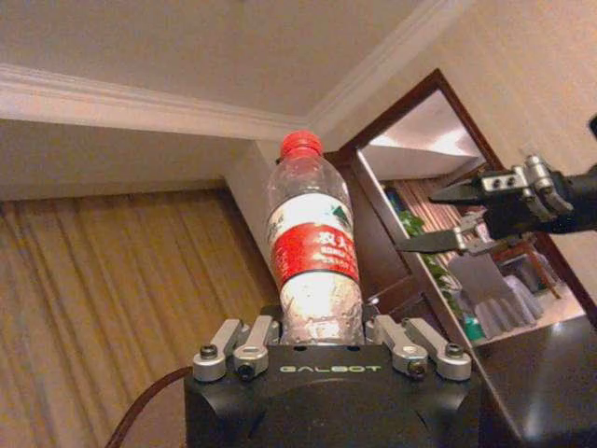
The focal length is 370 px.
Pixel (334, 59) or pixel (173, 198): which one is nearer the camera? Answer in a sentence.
Out of pixel (334, 59) and pixel (173, 198), closest to the camera is pixel (334, 59).
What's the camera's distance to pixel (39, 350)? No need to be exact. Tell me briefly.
The image puts pixel (39, 350) at a depth of 6 ft.
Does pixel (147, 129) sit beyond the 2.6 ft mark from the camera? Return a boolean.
True
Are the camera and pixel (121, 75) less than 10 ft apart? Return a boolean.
True
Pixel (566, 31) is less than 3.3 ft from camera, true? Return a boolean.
False
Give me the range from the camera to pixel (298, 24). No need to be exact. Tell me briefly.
Pixel (298, 24) has a depth from the camera of 7 ft.
